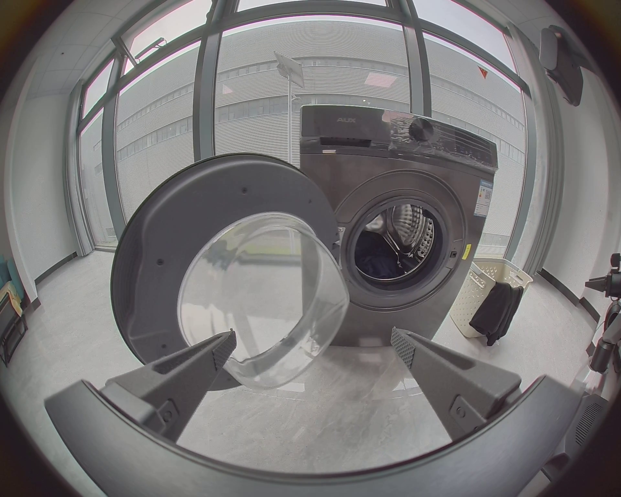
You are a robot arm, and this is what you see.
* **the spot at pixel (196, 249) depth value:** 6.8 inches
* **distance from camera to the spot at pixel (230, 233):** 7.9 inches
* **additional distance the spot at pixel (281, 117) beyond the spot at pixel (185, 286):** 30.6 inches
